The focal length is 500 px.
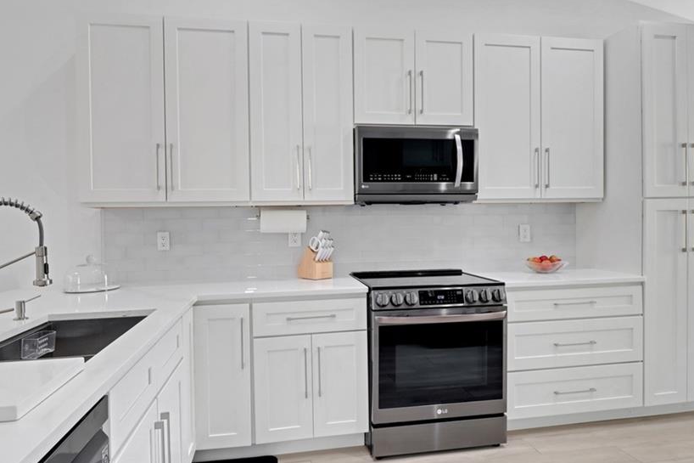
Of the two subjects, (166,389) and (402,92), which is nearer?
(166,389)

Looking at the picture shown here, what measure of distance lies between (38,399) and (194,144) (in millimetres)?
2045

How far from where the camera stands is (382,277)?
3209mm

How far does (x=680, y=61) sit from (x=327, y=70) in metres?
2.23

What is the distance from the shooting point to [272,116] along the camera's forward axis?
2.92m

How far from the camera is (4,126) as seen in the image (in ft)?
9.71

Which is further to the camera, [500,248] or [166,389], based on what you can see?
[500,248]

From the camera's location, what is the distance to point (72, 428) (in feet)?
3.35

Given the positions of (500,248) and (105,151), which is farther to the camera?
(500,248)

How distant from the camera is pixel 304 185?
296 cm

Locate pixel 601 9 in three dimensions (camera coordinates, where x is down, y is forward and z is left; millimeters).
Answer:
(-1658, 3752, -1906)

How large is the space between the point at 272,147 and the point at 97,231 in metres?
1.21

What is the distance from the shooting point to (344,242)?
3.38 metres

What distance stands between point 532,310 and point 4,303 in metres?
2.81

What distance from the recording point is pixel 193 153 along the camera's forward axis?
9.34 feet

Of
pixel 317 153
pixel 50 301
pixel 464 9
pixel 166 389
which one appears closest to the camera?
pixel 166 389

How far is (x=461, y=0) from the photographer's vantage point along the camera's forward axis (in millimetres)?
3572

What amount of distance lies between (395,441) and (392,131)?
1.76 m

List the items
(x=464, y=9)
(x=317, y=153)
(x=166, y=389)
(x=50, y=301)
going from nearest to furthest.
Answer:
(x=166, y=389) < (x=50, y=301) < (x=317, y=153) < (x=464, y=9)

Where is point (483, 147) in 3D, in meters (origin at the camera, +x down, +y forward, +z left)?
(-0.54, 3.19, -0.87)

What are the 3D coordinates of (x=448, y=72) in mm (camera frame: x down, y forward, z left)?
(-986, 3117, -632)

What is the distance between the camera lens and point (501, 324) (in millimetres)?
2863

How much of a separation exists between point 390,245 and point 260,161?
1.09 meters
